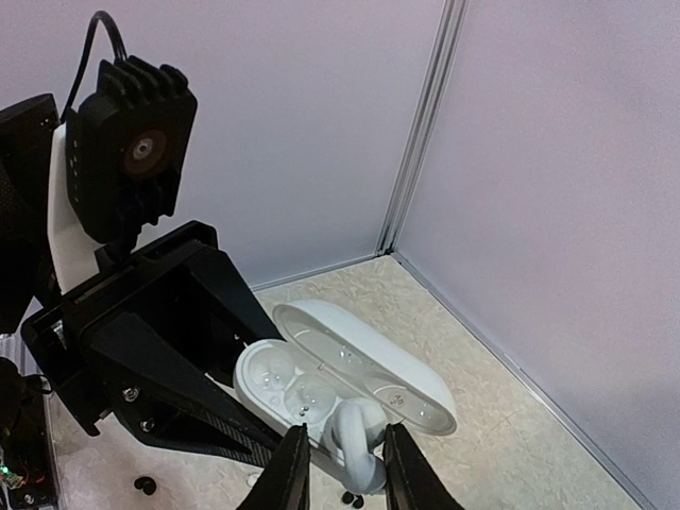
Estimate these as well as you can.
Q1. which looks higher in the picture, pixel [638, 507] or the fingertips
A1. The fingertips.

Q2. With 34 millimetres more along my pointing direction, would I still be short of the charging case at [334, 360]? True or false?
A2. False.

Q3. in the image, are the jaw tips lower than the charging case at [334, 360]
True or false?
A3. True.

